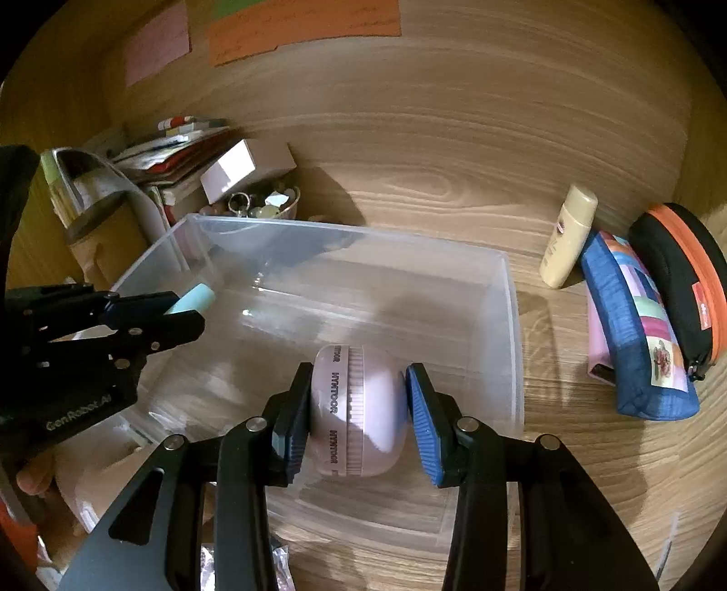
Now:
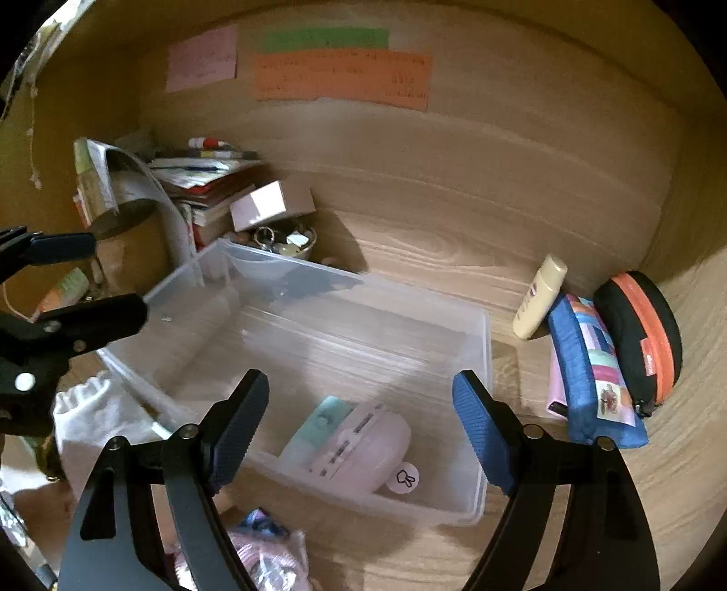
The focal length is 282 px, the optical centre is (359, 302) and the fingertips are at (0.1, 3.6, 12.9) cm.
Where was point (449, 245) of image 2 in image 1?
[454, 184]
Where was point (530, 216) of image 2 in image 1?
[543, 142]
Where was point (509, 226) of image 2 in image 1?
[520, 155]
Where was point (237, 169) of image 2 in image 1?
[201, 138]
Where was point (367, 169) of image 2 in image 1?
[346, 111]
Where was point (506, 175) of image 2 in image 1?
[507, 96]
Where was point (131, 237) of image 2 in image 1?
[102, 232]
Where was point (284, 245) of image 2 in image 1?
[261, 208]
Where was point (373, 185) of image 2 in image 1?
[356, 128]
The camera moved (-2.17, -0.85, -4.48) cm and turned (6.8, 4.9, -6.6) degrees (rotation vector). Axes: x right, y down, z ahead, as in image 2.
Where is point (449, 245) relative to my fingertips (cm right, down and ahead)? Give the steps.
In image 1: (454, 184)
Lens distortion: too large to triangulate
Estimated depth ≈ 31.0 cm
Right of the camera ≈ 10.5 cm
Down from the camera ≈ -6.6 cm
From the fingertips = (right, down, depth) − fingertips = (10.5, -6.6, 31.0) − (0.1, 3.6, 12.9) = (10.4, -10.2, 18.1) cm
Would the fingertips close on that exact spot? no
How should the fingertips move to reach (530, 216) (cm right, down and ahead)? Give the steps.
In image 1: (543, 142)
Lens distortion: too large to triangulate
Estimated depth ≈ 25.7 cm
Right of the camera ≈ 18.9 cm
Down from the camera ≈ -9.4 cm
From the fingertips = (right, down, depth) − fingertips = (18.9, -9.4, 25.7) − (0.1, 3.6, 12.9) = (18.8, -13.0, 12.8) cm
Would the fingertips close on that exact spot? no
